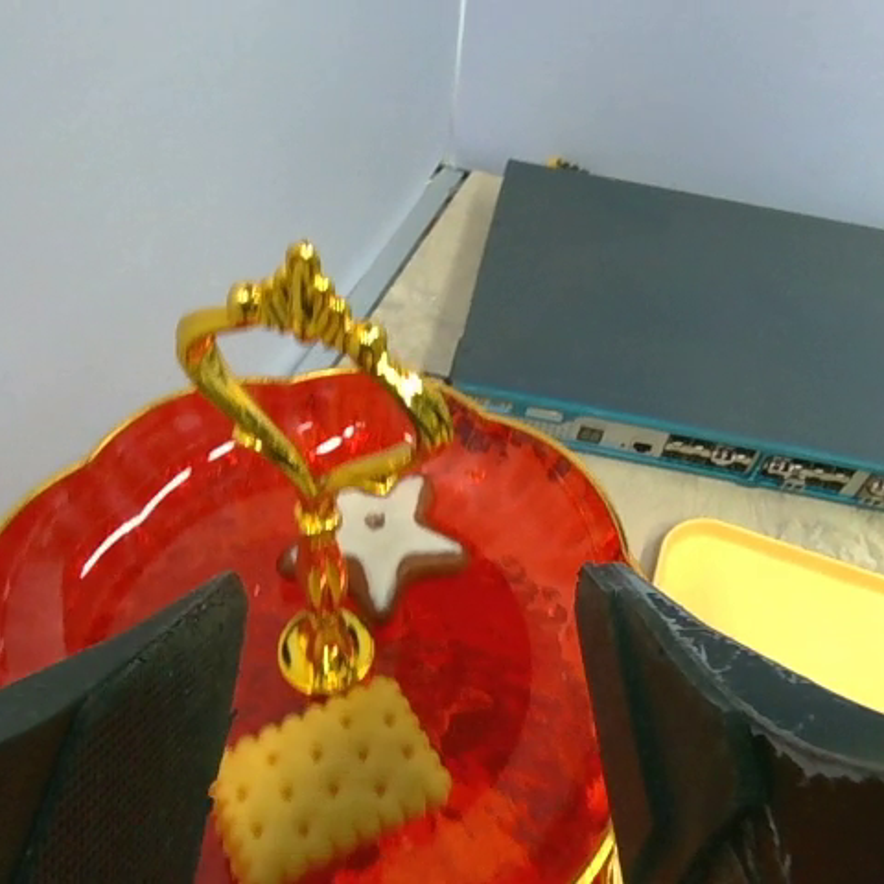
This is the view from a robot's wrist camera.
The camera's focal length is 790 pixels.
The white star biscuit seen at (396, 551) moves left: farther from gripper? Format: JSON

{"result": true}

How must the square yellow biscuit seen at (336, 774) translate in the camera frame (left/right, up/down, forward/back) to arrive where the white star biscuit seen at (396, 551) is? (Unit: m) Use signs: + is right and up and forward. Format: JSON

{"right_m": 0.010, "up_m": 0.043, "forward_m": 0.040}

